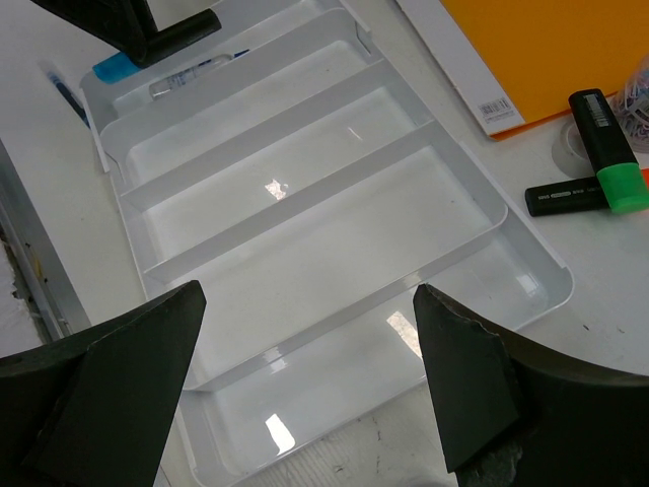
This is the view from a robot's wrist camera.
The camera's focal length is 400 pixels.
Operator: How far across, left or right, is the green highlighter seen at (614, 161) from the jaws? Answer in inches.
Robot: Around 8.3 in to the right.
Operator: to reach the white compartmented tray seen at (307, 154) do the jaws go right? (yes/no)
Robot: no
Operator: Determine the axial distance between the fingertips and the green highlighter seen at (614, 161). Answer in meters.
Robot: The green highlighter seen at (614, 161): 0.145 m.
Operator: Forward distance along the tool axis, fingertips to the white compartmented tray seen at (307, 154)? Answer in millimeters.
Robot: It's 213 mm.
